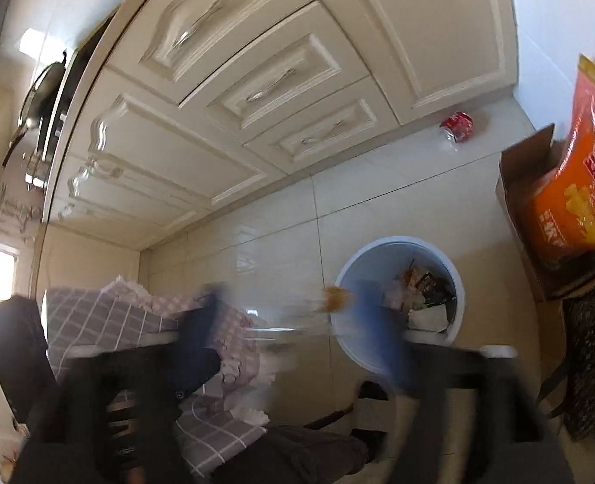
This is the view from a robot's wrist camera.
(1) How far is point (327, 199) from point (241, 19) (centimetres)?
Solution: Around 62.6 cm
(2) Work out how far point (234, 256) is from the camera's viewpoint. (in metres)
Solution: Around 1.088 m
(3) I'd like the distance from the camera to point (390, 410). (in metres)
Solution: Around 0.580 m
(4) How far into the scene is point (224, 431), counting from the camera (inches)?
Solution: Around 10.7 in
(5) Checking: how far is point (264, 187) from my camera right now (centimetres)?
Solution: Around 96.4 cm
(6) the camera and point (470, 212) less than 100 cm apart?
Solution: Yes
